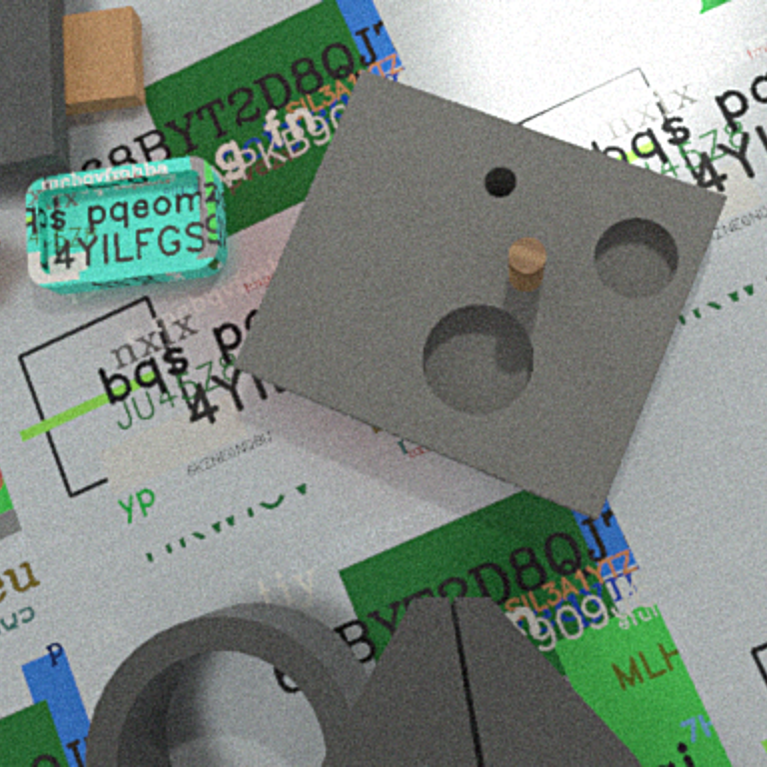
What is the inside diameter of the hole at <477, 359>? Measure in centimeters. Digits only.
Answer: 4.2
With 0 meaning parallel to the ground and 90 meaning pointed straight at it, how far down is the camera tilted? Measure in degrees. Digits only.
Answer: 79
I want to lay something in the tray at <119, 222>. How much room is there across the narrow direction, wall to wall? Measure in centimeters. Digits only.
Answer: 3.8
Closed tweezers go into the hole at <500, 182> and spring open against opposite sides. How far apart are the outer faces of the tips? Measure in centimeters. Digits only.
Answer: 1.3
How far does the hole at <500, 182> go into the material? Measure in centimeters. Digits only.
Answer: 2.5
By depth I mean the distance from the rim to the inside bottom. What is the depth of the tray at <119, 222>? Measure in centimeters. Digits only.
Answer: 0.8
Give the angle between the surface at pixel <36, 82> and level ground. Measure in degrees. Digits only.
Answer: 10
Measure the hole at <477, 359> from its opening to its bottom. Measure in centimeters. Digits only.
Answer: 1.3
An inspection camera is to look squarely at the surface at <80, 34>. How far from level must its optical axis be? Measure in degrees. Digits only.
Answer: 90
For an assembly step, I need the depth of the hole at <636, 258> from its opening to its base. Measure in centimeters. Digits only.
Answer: 1.1
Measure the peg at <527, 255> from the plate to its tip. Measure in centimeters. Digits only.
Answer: 2.9
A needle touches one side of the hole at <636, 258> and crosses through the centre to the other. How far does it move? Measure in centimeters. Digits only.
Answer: 3.1
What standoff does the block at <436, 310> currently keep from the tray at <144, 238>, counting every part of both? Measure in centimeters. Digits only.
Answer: 3.0
